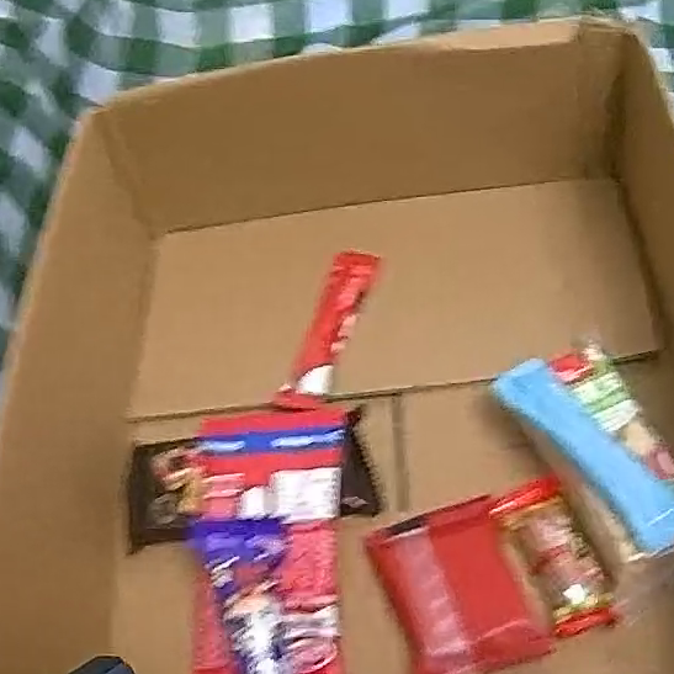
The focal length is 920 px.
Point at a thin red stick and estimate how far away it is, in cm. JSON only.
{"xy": [337, 325], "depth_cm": 44.6}
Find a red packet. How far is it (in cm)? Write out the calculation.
Pixel: (460, 596)
Opposite edges: (396, 616), (520, 572)
Apparent size = sqrt((520 - 396)^2 + (616 - 572)^2) = 132 px
Actual size: about 5.2 cm
Distance = focal length * actual size / apparent size = 920 * 5.2 / 132 = 36.2 cm
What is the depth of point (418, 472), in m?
0.406
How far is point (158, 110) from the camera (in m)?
0.433
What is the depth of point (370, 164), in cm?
47.6
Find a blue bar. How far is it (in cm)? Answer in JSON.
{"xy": [595, 455], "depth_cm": 35.6}
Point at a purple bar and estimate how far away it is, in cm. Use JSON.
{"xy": [256, 621], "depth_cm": 32.9}
